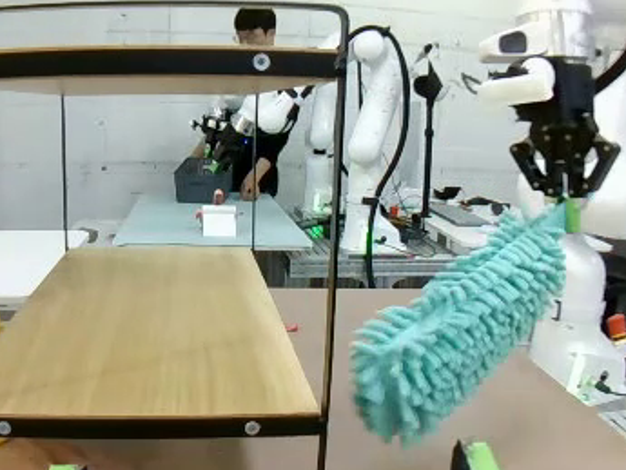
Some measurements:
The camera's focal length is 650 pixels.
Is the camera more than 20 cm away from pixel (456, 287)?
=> Yes.
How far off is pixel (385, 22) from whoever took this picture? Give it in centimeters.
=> About 370.6 cm.
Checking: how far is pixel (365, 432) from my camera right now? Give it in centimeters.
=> About 63.7 cm.
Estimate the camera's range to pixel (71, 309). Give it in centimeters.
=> About 45.9 cm.
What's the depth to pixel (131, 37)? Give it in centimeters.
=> About 340.1 cm.
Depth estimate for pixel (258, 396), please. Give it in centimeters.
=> About 33.8 cm.
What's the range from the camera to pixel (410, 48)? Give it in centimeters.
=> About 376.0 cm.
